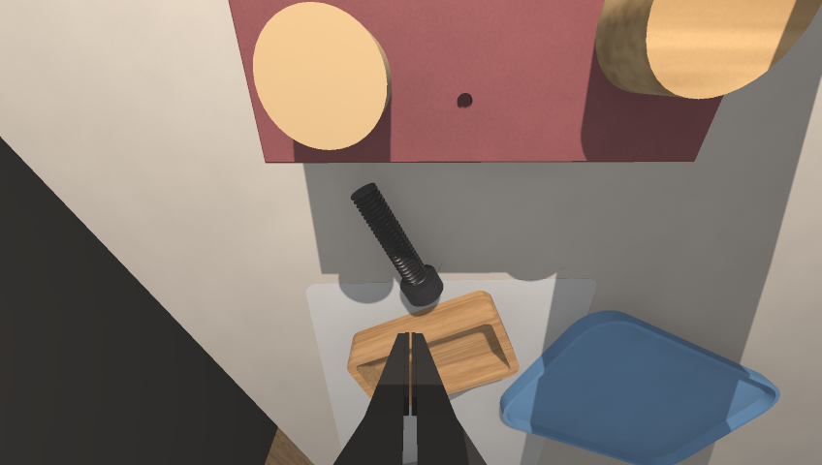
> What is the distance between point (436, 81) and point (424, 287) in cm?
12.1 cm
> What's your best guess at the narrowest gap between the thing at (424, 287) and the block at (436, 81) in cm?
2.8 cm
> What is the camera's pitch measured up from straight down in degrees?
28 degrees
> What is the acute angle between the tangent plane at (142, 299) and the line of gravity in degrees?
0 degrees
